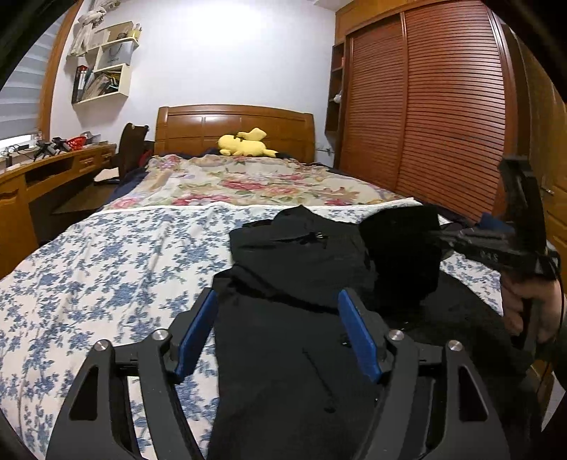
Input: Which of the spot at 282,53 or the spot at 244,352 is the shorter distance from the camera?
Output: The closer one is the spot at 244,352.
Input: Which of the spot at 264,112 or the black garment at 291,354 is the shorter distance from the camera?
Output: The closer one is the black garment at 291,354.
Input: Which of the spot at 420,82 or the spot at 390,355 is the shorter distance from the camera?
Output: The closer one is the spot at 390,355.
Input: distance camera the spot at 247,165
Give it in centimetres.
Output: 141.9 centimetres from the camera.
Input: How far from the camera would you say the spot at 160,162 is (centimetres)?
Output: The depth is 127.7 centimetres.
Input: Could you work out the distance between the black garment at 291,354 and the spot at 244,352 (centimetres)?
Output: About 5.0 centimetres apart.
